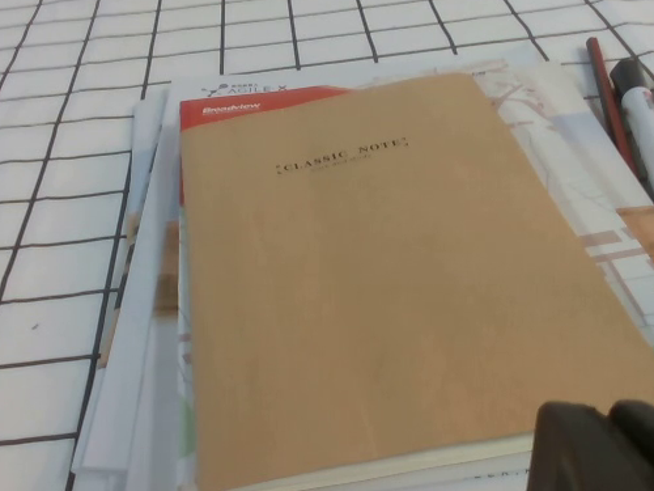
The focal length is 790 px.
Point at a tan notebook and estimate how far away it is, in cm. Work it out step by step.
Location: (402, 271)
Edges: (190, 303), (588, 255)
Apparent span = sqrt((588 - 190)**2 + (303 - 255)**2) = 401 px
Physical span ~ 14.0 cm
Distance = focal length * physical span / apparent span = 790 * 14.0 / 401 = 27.6 cm
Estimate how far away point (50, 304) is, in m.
0.342
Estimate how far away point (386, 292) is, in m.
0.274
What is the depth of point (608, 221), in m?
0.306
